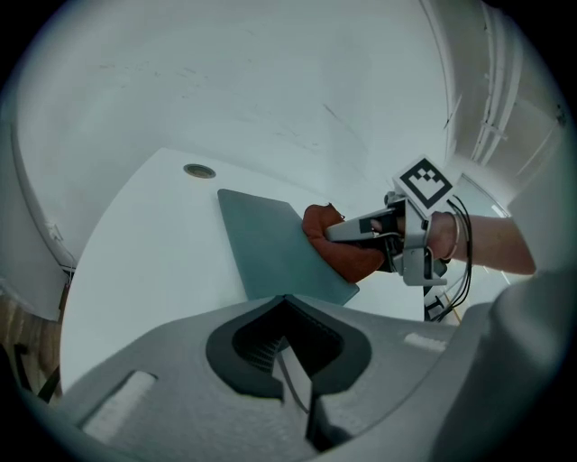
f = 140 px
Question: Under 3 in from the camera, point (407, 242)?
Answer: no

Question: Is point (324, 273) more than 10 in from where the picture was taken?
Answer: no

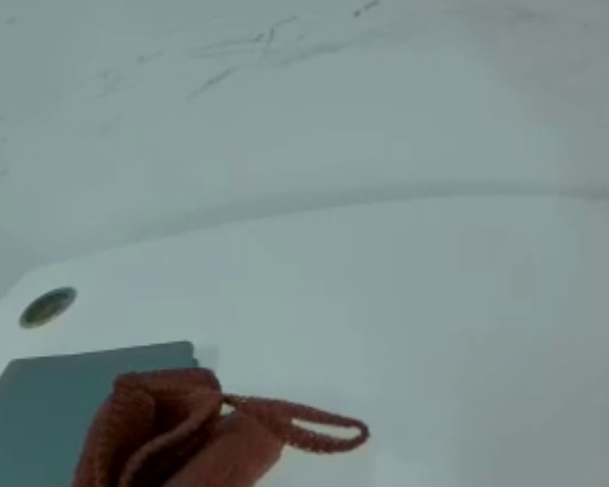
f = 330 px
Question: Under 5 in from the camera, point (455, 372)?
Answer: no

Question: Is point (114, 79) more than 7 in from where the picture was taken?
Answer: yes

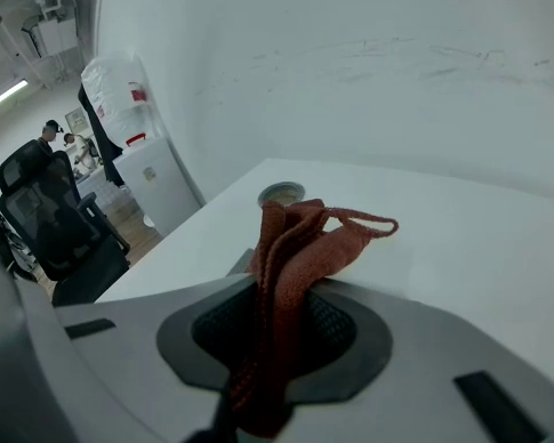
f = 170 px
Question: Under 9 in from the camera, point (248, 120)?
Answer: no

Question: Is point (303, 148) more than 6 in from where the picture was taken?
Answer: yes

